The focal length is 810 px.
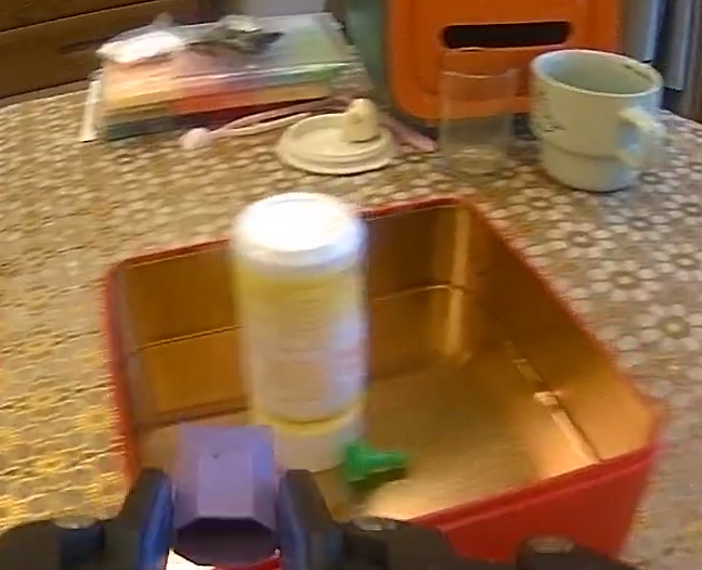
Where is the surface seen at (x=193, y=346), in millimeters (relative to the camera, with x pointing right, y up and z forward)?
(-75, -29, 381)

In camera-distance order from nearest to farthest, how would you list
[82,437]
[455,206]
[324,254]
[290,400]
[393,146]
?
[324,254]
[290,400]
[82,437]
[455,206]
[393,146]

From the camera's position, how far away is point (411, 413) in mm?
356

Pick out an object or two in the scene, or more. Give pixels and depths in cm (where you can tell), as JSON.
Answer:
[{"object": "mug", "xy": [594, 117], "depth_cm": 47.8}, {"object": "glass", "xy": [475, 117]}, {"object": "small purple block", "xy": [223, 491], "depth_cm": 13.6}, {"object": "orange-fronted container", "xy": [485, 25], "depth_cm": 53.3}]

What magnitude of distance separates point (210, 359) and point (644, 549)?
21.5cm

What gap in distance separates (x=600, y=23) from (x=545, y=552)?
0.529m

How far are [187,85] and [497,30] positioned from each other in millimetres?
233

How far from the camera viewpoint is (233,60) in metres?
0.591

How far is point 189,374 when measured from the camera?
14.70 inches

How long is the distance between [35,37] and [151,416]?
1394mm

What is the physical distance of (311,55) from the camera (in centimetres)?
60.6

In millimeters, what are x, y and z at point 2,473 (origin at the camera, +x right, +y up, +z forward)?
(-152, -84, 326)

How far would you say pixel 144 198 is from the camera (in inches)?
20.83

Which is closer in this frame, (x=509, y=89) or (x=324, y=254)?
(x=324, y=254)

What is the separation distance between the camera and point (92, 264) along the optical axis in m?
0.463

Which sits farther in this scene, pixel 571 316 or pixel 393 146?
pixel 393 146

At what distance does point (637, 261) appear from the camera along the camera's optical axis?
1.480 feet

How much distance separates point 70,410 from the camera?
0.361 m
